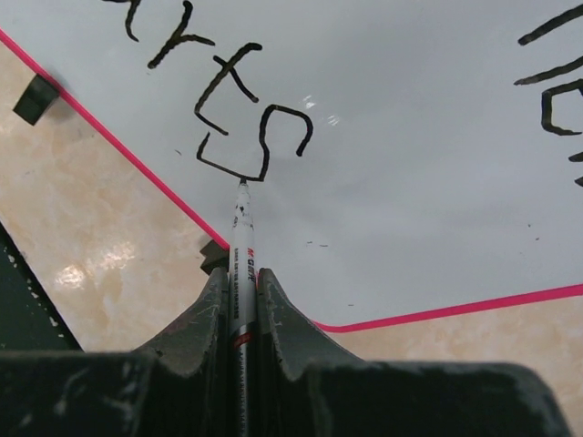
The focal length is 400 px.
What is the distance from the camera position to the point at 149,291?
278 mm

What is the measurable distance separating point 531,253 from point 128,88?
0.20 meters

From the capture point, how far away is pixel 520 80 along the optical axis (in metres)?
0.13

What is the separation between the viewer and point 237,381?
3.48 inches

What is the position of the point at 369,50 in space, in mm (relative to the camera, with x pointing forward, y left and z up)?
(139, -27, 58)

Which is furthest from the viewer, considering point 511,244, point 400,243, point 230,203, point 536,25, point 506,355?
point 506,355

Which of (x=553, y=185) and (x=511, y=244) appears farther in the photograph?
(x=511, y=244)

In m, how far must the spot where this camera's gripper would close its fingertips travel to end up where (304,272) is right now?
0.10

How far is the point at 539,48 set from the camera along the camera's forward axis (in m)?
0.12

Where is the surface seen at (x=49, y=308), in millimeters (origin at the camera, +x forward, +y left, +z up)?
(261, 170, -63)

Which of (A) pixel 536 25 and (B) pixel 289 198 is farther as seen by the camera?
(B) pixel 289 198

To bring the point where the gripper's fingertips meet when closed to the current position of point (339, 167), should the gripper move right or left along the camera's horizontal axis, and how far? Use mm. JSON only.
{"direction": "right", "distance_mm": 38}

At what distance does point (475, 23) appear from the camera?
4.87 inches

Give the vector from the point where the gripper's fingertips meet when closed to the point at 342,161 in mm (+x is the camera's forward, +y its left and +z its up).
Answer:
(29, -39, 47)

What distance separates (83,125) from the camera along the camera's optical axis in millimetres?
238

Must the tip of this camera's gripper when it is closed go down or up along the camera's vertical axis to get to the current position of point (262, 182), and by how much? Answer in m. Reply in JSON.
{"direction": "up", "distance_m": 0.040}

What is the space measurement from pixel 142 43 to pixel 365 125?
0.10 meters

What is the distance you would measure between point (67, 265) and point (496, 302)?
0.26 meters

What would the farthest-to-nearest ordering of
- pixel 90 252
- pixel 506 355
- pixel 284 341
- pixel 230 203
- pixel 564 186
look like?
pixel 506 355, pixel 90 252, pixel 230 203, pixel 564 186, pixel 284 341

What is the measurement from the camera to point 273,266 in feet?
0.83

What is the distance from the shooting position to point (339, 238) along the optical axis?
0.21 m

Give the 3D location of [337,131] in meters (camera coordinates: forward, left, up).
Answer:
(0.167, -0.019, 0.036)

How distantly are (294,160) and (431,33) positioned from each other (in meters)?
0.08

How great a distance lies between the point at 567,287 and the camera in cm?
18.3

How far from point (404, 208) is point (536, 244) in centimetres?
5.5

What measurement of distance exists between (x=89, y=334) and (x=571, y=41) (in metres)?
0.31

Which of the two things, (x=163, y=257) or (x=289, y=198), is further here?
(x=163, y=257)
